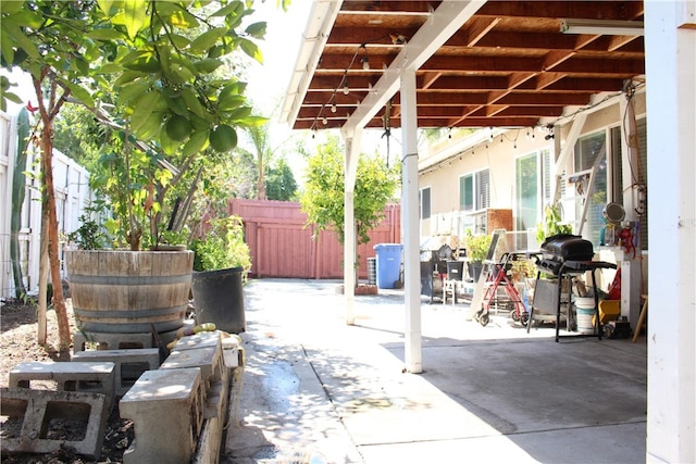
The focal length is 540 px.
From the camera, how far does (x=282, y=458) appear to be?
9.87ft

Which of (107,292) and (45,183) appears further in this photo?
(45,183)

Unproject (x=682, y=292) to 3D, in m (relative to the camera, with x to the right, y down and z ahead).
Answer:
(0.99, 0.18, 1.59)

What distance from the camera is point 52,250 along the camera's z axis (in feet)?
15.6

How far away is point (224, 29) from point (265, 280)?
15.2m

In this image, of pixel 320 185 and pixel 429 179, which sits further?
pixel 429 179

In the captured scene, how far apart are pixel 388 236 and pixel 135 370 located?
50.1ft

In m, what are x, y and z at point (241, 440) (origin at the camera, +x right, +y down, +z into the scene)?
(-0.65, 1.27, 3.26)

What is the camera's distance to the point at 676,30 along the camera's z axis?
1.62 m

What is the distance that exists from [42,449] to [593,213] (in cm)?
745

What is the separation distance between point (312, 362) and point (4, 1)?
4.48 m

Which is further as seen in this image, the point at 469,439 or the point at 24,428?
the point at 469,439

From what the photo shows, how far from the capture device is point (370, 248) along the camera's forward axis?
60.2ft

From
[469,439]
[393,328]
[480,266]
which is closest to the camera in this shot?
[469,439]

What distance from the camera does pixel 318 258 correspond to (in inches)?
703

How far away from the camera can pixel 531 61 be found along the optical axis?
6.03 meters

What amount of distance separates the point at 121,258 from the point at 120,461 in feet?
4.94

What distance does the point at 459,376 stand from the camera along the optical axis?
15.8ft

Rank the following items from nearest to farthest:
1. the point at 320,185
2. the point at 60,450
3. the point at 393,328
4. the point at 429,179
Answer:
1. the point at 60,450
2. the point at 393,328
3. the point at 320,185
4. the point at 429,179

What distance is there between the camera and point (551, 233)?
7.89 m

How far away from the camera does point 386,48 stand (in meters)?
5.58

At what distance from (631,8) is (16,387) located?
5724mm

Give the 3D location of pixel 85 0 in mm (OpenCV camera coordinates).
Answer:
(-1493, -1316, 3045)
